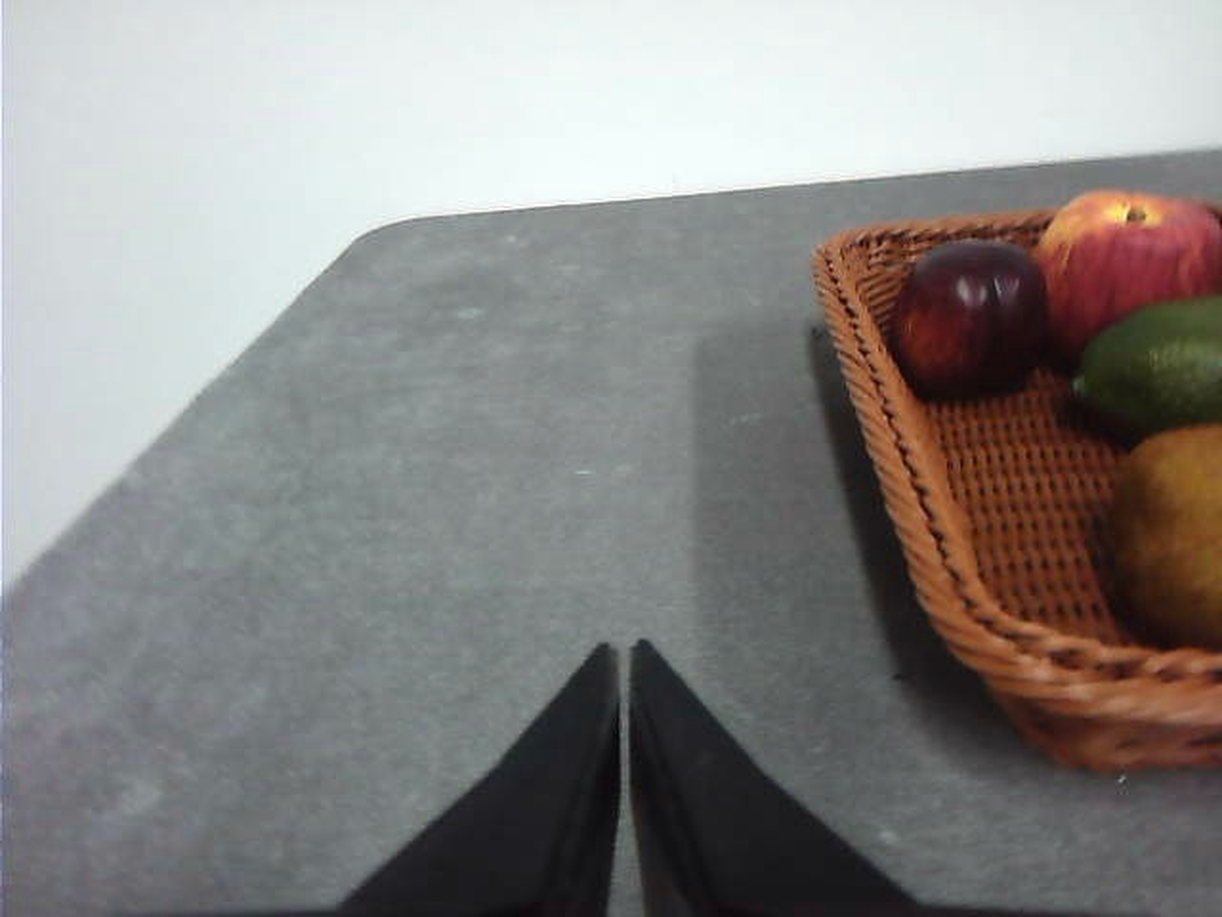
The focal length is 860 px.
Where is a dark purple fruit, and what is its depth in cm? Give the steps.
Location: (970, 316)
Edges: (962, 241), (973, 396)
Size in the image = √((973 − 962)² + (396 − 241)²) = 155 px
Physical size ≈ 6.4 cm
Distance = focal length × physical size / size in the image = 860 × 6.4 / 155 = 35.5 cm
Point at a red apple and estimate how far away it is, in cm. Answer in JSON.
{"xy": [1131, 258], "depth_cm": 33.8}
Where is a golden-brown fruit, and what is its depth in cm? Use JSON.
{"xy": [1167, 532], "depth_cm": 23.8}
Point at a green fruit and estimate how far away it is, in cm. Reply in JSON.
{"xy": [1163, 363], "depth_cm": 30.6}
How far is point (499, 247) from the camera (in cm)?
65.4
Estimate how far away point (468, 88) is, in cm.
66.7
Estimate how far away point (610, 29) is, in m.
0.64
